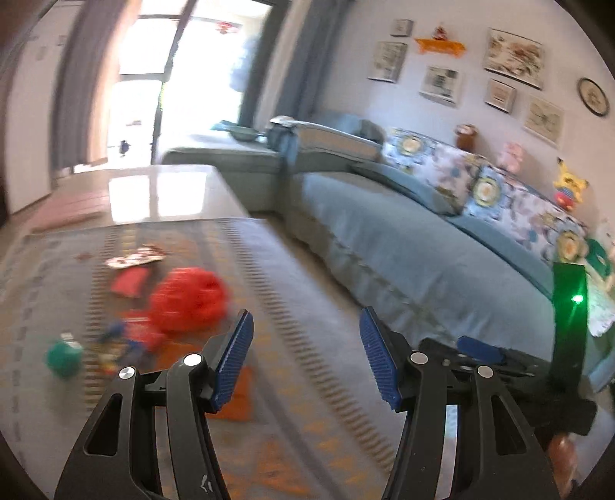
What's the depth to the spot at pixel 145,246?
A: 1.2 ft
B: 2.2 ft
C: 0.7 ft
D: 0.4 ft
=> A
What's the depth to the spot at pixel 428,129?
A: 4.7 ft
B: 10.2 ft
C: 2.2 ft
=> A
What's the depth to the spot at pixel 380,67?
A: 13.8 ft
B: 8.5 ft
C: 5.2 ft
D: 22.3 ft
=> C
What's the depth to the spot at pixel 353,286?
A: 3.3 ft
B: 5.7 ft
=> A
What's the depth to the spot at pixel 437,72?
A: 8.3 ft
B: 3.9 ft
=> B
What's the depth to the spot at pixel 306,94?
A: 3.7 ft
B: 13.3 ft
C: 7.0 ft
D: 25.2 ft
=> C
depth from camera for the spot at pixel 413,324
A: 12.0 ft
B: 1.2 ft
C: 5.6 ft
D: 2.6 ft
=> D
